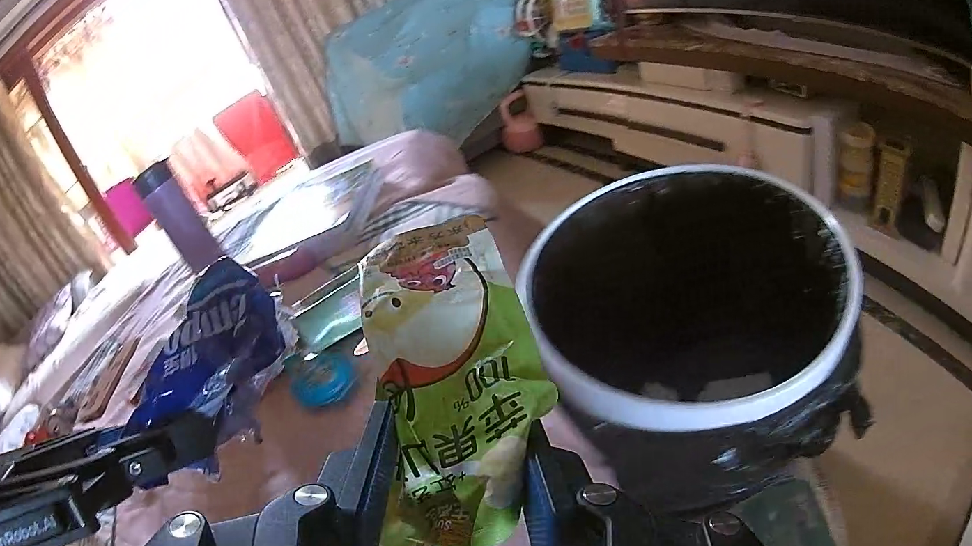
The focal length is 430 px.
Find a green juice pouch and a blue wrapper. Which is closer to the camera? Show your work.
Green juice pouch: at (462, 383), depth ≈ 10.6 cm
Blue wrapper: at (218, 348), depth ≈ 14.4 cm
Compare the depths: 10.6 < 14.4
Closer: green juice pouch
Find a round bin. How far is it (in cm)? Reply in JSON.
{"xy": [692, 313], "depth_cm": 29.2}
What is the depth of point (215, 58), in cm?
270.6
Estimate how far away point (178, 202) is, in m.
0.51
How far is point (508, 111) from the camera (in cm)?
160.1
